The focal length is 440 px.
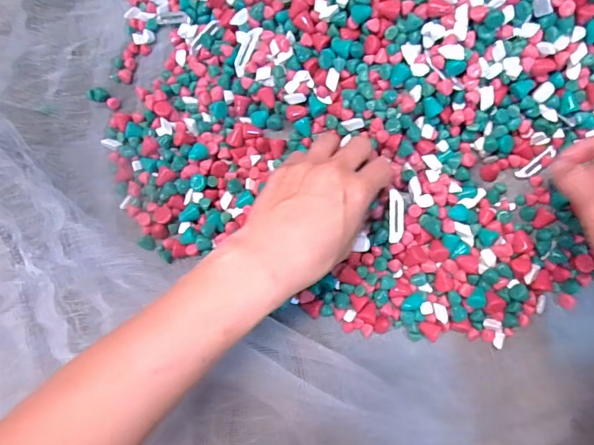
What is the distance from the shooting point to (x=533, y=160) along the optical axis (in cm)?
34.8

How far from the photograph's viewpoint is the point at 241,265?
0.814 ft

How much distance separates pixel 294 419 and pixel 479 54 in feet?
0.947

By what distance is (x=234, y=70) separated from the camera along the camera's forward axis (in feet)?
1.204

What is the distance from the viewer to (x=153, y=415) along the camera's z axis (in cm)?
23.2

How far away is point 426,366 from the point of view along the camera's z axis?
33.4 centimetres

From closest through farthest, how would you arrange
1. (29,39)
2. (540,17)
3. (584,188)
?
(584,188)
(540,17)
(29,39)

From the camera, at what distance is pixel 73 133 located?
1.271ft

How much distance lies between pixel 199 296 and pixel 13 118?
0.262 metres

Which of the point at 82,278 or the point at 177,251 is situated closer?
the point at 82,278

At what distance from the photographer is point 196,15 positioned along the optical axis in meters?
0.379

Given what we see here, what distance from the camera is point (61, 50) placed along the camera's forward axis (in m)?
0.396

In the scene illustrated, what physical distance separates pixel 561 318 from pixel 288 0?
32.8 cm

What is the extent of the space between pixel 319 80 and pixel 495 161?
0.155m

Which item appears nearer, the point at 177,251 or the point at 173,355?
the point at 173,355

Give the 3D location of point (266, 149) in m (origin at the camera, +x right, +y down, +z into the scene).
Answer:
(-0.024, -0.060, 0.363)

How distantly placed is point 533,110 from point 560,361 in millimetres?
194

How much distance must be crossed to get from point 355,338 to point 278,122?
7.24 inches

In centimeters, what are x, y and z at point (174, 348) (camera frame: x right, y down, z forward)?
(-6.4, 6.7, 23.7)

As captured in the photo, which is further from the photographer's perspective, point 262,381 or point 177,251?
point 177,251

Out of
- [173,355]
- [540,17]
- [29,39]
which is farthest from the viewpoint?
[29,39]

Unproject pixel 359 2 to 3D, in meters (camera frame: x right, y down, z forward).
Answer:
(0.047, -0.164, 0.329)

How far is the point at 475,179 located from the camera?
0.356m
